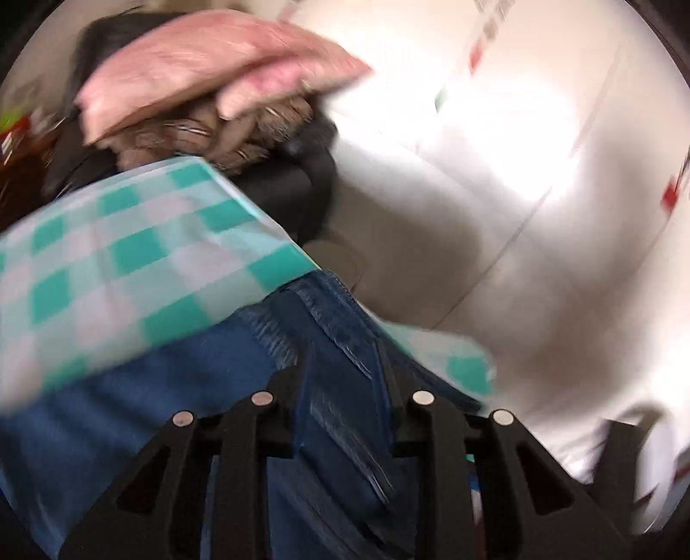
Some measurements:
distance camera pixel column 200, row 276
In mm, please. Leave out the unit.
218

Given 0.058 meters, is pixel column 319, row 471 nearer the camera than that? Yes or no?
no

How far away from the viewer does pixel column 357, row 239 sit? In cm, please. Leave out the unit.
100.7

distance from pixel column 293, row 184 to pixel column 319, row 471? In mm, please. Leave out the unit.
754

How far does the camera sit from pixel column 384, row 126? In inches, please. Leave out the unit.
29.4

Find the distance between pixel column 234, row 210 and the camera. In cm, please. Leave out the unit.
29.6

